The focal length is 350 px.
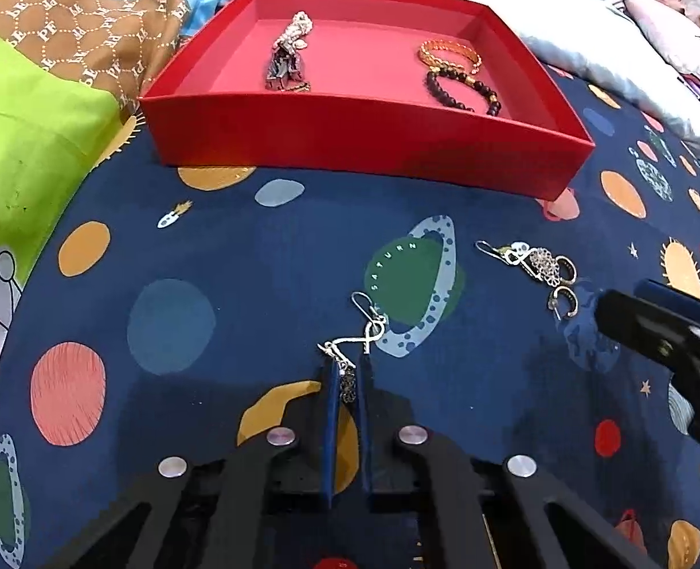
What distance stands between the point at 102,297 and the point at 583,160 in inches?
10.15

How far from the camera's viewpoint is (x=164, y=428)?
0.12 m

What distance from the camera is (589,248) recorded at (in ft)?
0.58

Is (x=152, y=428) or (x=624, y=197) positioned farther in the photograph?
(x=624, y=197)

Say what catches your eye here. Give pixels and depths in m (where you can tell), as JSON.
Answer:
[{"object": "dark bead bracelet", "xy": [461, 86]}, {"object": "silver dangle earring", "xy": [370, 332], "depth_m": 0.143}, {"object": "pink-and-silver necklace", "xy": [289, 52]}, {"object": "pale blue quilt", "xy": [633, 75]}, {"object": "gold bracelet", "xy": [450, 53]}, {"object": "red tray", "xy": [375, 144], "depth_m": 0.163}]

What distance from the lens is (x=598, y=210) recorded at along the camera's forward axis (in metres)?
0.19

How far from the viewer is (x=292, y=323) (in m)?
0.14

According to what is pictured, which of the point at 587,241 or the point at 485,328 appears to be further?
the point at 587,241

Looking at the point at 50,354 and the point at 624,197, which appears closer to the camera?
the point at 50,354

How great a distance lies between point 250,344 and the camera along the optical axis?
0.14 m

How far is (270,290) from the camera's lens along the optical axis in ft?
0.48

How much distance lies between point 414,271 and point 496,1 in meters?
0.42

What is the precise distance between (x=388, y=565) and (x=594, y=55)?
51.8 centimetres

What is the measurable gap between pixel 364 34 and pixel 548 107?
0.19m

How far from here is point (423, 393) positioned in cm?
13.4

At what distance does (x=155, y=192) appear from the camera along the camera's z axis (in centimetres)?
16.7

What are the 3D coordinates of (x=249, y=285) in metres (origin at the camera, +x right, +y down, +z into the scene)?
(-0.043, 0.001, 0.147)

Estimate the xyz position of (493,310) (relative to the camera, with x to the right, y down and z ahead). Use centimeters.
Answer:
(6.6, 1.2, 15.4)
